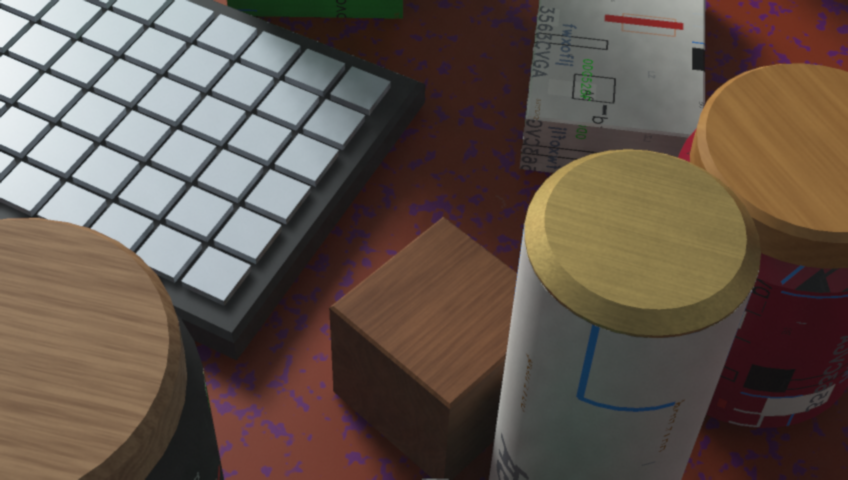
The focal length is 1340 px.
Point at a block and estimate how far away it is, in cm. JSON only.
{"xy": [428, 348], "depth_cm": 38.0}
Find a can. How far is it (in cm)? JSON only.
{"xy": [621, 318], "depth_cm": 28.6}
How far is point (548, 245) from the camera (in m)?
0.29
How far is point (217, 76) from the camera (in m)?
0.49
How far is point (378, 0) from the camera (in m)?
0.52
